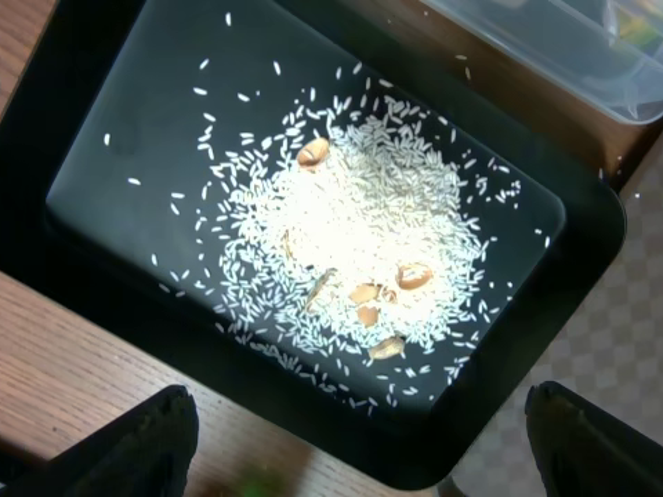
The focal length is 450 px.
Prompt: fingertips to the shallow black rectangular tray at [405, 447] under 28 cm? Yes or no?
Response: Yes.

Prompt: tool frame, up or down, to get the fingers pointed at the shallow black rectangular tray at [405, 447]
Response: Down.

